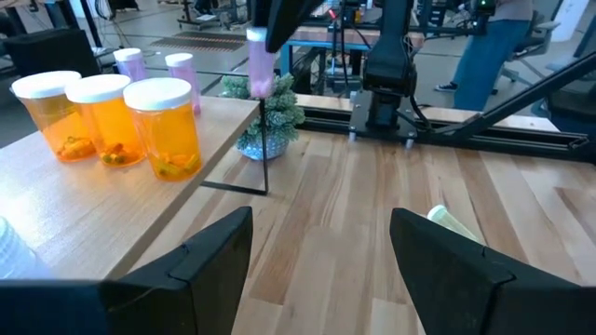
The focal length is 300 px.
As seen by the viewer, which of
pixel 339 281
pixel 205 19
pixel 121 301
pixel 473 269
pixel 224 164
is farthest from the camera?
pixel 205 19

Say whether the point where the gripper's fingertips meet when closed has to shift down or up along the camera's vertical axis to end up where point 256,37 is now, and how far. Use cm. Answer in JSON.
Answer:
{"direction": "up", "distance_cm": 13.2}

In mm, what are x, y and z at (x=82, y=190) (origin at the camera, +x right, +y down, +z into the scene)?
(-168, 15, 230)

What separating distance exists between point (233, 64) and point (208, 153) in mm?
3342

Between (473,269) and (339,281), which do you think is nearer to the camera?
(473,269)

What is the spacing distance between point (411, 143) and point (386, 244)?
251 mm

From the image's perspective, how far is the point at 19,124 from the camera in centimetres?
235.0

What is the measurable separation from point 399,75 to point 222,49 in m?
3.76

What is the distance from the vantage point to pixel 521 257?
1.170 feet

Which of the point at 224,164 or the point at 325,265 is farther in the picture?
the point at 224,164

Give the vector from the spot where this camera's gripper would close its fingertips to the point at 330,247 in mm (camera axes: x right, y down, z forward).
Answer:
(27, 75, 261)

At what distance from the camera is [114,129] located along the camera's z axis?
24.1 cm

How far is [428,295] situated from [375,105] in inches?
20.57

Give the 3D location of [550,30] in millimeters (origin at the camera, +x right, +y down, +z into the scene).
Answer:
(2299, -1284, 2736)

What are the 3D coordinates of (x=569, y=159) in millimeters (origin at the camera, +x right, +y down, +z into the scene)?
(474, -19, 525)

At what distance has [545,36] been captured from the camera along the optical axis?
2.81 metres

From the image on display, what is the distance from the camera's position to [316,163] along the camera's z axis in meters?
0.52

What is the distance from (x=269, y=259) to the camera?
35.6cm

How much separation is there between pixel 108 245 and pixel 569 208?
0.56m

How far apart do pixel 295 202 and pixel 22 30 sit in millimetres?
4027

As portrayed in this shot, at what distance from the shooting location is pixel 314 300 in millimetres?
313

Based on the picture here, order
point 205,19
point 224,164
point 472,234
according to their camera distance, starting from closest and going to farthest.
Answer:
point 472,234 < point 224,164 < point 205,19

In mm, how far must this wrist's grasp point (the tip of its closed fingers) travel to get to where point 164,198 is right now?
158

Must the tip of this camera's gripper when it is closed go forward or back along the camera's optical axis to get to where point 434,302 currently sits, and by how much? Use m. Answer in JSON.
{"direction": "back", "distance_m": 0.030}

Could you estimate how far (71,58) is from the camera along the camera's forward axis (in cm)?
275.3

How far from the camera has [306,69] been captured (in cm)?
214.0

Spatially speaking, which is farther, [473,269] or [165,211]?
[165,211]
